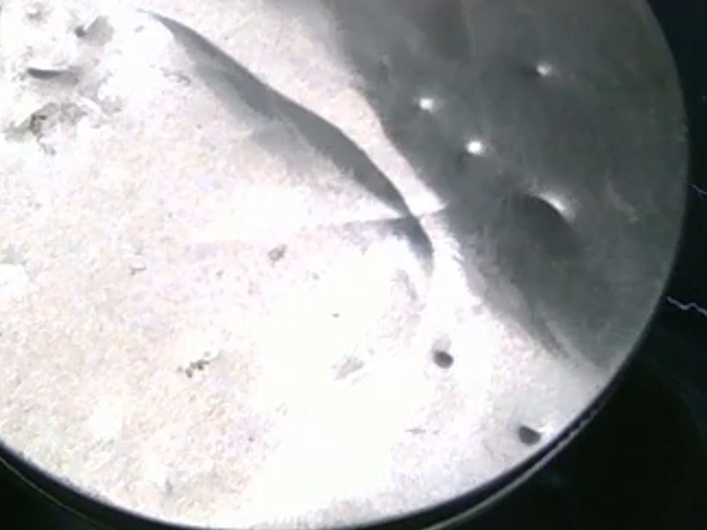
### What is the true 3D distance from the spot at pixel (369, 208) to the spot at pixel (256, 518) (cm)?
2.9 cm

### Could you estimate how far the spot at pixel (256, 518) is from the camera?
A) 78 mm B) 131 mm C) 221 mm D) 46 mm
A)

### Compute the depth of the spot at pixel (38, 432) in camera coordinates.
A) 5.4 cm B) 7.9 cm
B)

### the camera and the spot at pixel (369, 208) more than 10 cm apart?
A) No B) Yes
A)

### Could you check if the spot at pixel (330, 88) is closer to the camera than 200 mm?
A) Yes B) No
A)

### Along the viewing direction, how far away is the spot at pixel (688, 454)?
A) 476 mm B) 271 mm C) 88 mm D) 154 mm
C)

